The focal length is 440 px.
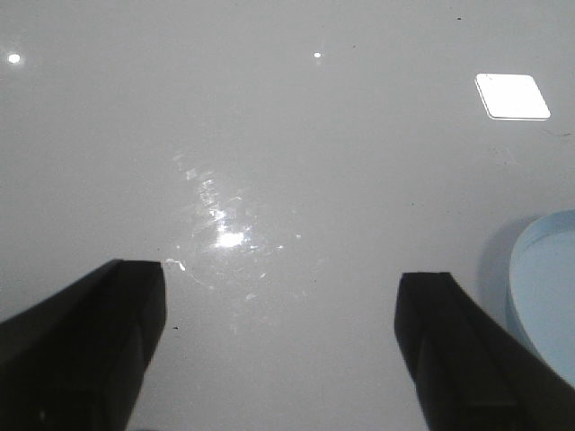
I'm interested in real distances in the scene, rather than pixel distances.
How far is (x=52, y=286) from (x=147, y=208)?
9.6cm

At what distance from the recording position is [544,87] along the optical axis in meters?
0.523

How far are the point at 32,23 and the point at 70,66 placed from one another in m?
0.102

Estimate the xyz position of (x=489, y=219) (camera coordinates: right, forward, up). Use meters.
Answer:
(0.185, 0.409, -0.022)

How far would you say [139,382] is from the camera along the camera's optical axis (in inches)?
3.58

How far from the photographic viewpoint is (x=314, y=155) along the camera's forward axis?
0.443 m

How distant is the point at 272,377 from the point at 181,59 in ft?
1.210

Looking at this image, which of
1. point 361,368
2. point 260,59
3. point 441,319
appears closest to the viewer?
point 441,319

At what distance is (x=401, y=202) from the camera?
16.35 inches

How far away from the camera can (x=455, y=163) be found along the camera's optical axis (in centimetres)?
44.6

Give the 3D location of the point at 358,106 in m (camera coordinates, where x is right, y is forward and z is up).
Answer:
(0.078, 0.488, 0.099)

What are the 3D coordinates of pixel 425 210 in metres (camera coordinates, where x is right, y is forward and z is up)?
(0.128, 0.411, -0.014)

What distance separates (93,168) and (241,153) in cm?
13.9

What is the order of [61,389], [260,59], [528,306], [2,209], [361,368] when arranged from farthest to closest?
[260,59], [2,209], [528,306], [361,368], [61,389]

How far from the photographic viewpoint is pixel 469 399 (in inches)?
2.77

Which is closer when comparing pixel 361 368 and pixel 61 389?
pixel 61 389

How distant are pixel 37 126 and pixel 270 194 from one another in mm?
247

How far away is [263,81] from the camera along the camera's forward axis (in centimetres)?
50.4

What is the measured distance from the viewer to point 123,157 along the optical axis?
0.428 m

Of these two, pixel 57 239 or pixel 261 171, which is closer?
pixel 57 239

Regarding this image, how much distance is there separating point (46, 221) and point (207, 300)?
0.161 metres

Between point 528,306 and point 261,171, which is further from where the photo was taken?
point 261,171

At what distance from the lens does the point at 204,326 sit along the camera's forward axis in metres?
0.337
